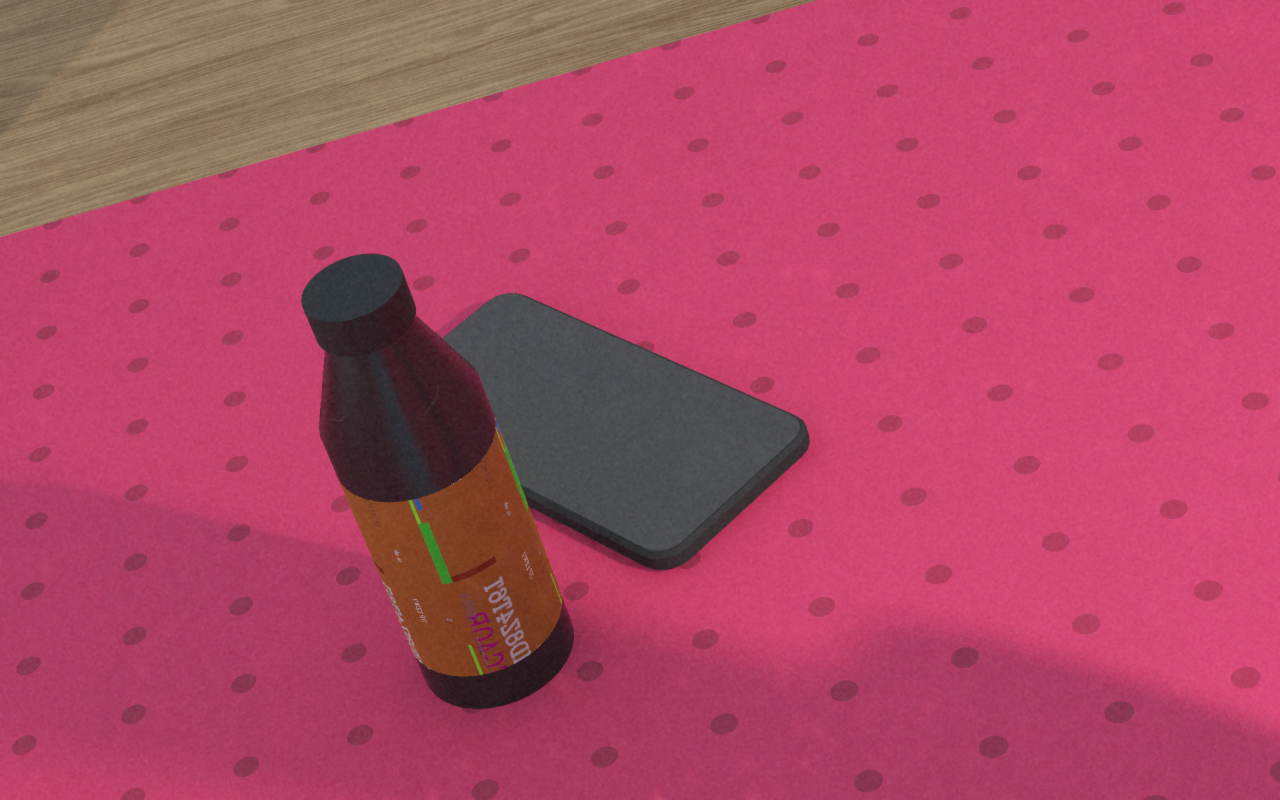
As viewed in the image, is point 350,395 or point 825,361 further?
point 825,361

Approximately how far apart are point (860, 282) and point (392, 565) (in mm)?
228

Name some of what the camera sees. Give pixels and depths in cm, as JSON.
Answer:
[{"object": "phone", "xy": [622, 431], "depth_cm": 94.4}]

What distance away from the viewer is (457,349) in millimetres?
1001

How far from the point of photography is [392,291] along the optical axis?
2.597ft

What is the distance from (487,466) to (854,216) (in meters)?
0.241

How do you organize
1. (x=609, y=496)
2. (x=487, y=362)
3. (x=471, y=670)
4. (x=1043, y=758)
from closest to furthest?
(x=1043, y=758), (x=471, y=670), (x=609, y=496), (x=487, y=362)

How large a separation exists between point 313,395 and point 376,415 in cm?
21.6

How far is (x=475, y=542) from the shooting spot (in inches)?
32.78

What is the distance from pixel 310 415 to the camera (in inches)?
39.64

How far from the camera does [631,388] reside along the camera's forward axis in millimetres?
960

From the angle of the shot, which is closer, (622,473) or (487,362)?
(622,473)

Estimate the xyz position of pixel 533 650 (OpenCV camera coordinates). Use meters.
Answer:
(-0.033, 0.077, 0.866)

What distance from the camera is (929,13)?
1101 mm

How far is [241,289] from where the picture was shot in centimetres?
107.6

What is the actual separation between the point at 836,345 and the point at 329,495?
0.595ft

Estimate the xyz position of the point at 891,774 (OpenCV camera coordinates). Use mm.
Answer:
(72, 108, 813)

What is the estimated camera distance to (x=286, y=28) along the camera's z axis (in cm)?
255.7
